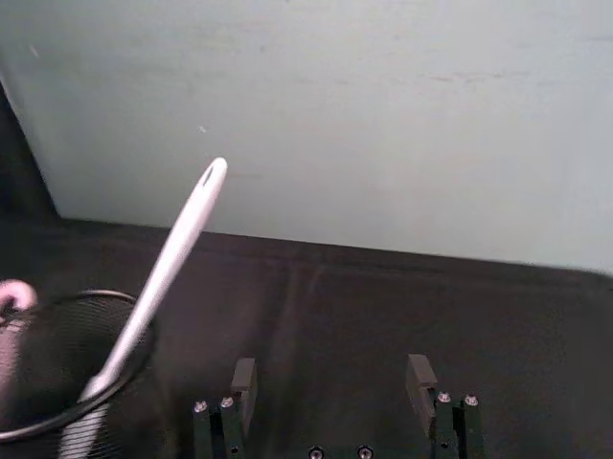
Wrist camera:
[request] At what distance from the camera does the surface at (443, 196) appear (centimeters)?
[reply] 69.9 centimeters
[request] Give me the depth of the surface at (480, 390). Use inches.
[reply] 10.9 inches
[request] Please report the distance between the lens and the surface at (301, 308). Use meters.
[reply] 0.352 meters
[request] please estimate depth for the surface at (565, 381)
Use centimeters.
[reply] 28.1 centimeters
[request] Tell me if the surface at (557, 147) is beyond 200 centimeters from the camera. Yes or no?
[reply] no
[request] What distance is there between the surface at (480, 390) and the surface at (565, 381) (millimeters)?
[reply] 66 millimeters
